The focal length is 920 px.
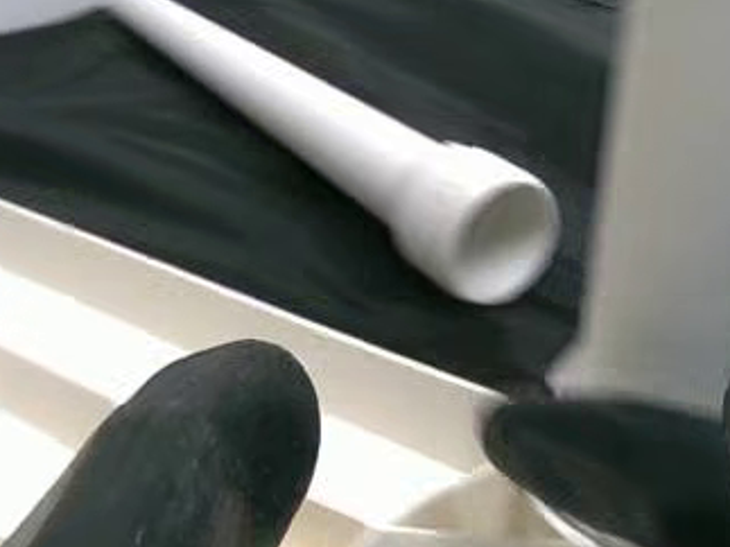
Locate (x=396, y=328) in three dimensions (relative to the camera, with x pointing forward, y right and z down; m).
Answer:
(0.283, 0.010, 0.017)

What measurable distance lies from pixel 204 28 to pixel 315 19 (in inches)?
3.40

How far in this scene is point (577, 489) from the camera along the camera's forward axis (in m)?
0.161

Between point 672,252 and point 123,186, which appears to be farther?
point 123,186

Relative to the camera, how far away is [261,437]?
87mm

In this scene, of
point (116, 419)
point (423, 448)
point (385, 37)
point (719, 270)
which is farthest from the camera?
point (385, 37)

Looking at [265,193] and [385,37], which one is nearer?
[265,193]

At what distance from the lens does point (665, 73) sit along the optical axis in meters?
0.156

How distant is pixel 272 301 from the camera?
11.56 inches

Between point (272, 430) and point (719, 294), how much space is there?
0.108 metres

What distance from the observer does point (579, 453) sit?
16.0cm

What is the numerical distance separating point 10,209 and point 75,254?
0.094 feet

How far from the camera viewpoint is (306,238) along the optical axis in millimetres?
327

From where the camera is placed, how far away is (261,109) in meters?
0.386

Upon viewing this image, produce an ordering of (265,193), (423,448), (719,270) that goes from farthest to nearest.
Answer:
1. (265,193)
2. (423,448)
3. (719,270)

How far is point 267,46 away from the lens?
0.480 m

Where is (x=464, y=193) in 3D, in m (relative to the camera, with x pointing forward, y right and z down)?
(0.288, 0.031, -0.025)

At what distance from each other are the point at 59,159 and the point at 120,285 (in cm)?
12.6

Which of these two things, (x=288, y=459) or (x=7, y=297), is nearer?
(x=288, y=459)

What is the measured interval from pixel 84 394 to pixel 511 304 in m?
0.130

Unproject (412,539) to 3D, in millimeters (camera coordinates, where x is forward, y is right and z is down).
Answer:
(184, 10, 54)

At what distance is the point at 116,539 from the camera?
0.207 feet

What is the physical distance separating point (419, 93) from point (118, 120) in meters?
0.132
